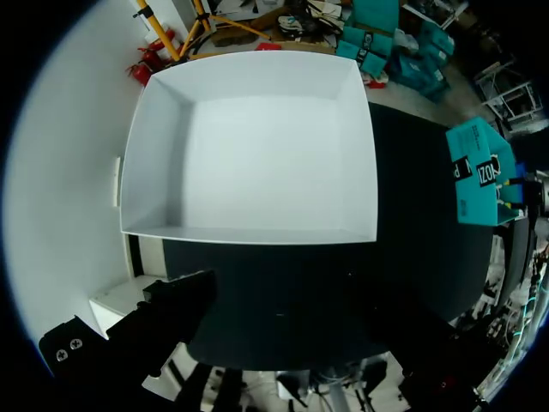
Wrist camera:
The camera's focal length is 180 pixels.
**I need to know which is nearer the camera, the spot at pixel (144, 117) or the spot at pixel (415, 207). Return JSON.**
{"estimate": "spot at pixel (144, 117)"}

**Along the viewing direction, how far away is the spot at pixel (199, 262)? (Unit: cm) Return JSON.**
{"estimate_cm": 35.1}

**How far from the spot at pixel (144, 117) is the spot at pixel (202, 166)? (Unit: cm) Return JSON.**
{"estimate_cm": 16.8}

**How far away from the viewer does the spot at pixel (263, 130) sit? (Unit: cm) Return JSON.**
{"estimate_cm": 34.4}

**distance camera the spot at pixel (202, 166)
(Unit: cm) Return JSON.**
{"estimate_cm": 34.7}

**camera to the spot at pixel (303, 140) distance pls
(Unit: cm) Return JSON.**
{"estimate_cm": 34.4}

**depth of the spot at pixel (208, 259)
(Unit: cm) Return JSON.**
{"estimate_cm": 35.0}

